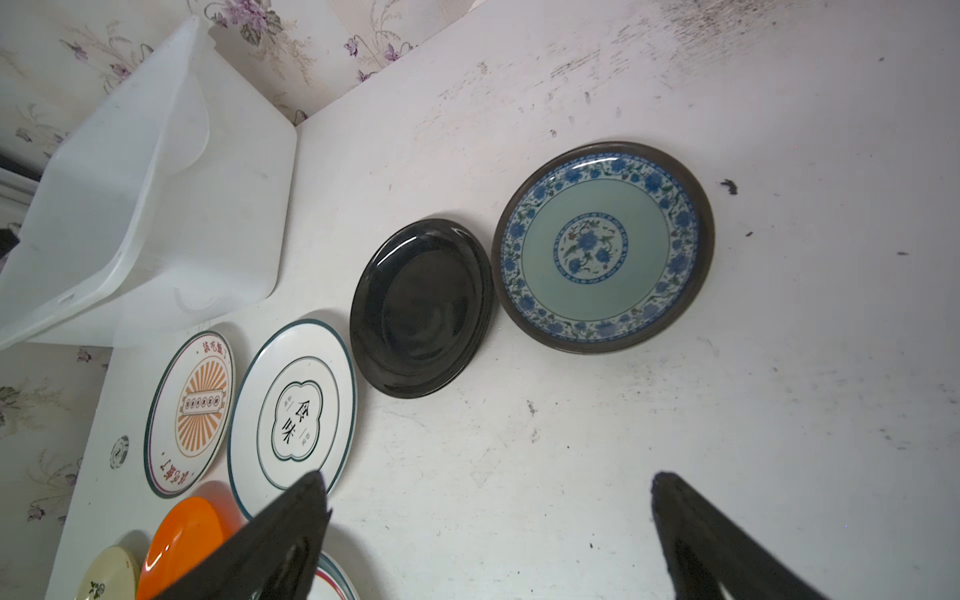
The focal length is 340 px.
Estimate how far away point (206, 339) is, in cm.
43.1
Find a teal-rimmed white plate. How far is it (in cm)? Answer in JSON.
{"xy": [295, 413], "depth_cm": 33.6}
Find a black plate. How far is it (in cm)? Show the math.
Location: (421, 309)
Edges: (382, 391), (459, 225)
Size in pixels = √((459 − 382)² + (391 − 225)²) = 183 px
Physical size ≈ 14.7 cm
Distance = focal length × physical size ÷ size in pixels = 340 × 14.7 ÷ 183 = 27.3 cm
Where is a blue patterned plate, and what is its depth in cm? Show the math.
Location: (605, 230)
Edges: (492, 257), (713, 237)
Size in pixels = √((713 − 492)² + (257 − 237)²) = 222 px
Physical size ≈ 14.9 cm
Distance = focal length × physical size ÷ size in pixels = 340 × 14.9 ÷ 222 = 22.8 cm
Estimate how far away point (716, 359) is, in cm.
20.1
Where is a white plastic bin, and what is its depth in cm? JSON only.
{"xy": [151, 236], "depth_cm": 29.3}
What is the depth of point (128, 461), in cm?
46.5
